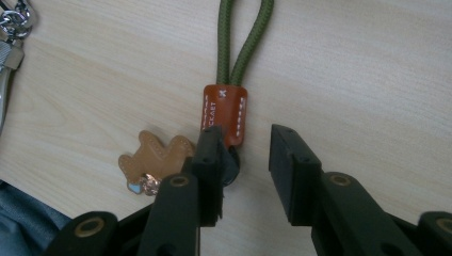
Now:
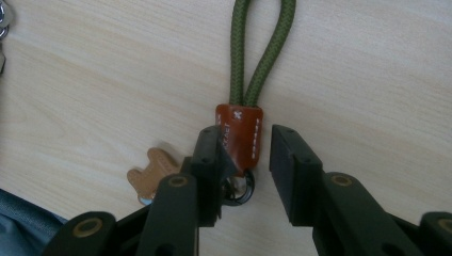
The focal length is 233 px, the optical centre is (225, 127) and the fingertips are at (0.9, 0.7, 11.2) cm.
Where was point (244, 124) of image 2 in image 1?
[229, 102]
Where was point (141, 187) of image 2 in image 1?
[130, 171]
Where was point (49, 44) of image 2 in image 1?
[63, 41]
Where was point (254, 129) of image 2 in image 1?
[238, 107]
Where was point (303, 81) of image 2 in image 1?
[284, 64]
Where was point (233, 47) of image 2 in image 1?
[220, 33]
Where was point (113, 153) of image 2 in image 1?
[107, 138]
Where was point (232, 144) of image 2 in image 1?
[218, 121]
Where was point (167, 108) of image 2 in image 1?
[160, 93]
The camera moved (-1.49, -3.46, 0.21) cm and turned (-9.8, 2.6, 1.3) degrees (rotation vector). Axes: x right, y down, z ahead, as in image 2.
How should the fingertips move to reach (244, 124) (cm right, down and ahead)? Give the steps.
Match in image 1: (229, 102)
Lens distortion: small
With the camera's turn undone = (229, 102) rotated by (9.8, -2.6, -1.3) degrees = (217, 61)
Disparity in y = 61 − 124 = -63 px
Pixels from centre = 61 − 127 = -66 px
Depth = (focal length × move down − pixels from centre × move ahead) / disparity = (233 × (-3.46) − (-66) × 0.21) / (-63) = (-806.18 − (-13.86)) / (-63) = -792.32 / (-63) = 12.6 cm
Right of the camera = (x − centre x) × depth / focal length = (244 − 225) × 12.6 / 233 = 1.0 cm
Down from the camera = (y − centre y) × depth / focal length = (124 − 127) × 12.6 / 233 = -0.2 cm
From the fingertips = (right, down, depth) − fingertips = (1.0, -0.2, 12.6) − (0.9, 0.7, 11.2) = (0.1, -0.9, 1.4) cm
Would the fingertips close on that exact spot? no
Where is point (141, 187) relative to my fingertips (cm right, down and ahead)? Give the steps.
Match in image 1: (130, 171)
Lens distortion: small
With the camera's turn undone = (130, 171) rotated by (9.8, -2.6, -1.3) degrees = (120, 133)
Disparity in y = 133 − 187 = -54 px
Pixels from centre = 133 − 127 = 6 px
Depth = (focal length × move down − pixels from centre × move ahead) / disparity = (233 × (-3.46) − 6 × 0.21) / (-54) = (-806.18 − 1.26) / (-54) = -807.44 / (-54) = 15.0 cm
Right of the camera = (x − centre x) × depth / focal length = (141 − 225) × 15.0 / 233 = -5.4 cm
Down from the camera = (y − centre y) × depth / focal length = (187 − 127) × 15.0 / 233 = 3.9 cm
From the fingertips = (right, down, depth) − fingertips = (-5.4, 3.9, 15.0) − (0.9, 0.7, 11.2) = (-6.3, 3.2, 3.8) cm
Would the fingertips close on that exact spot? no
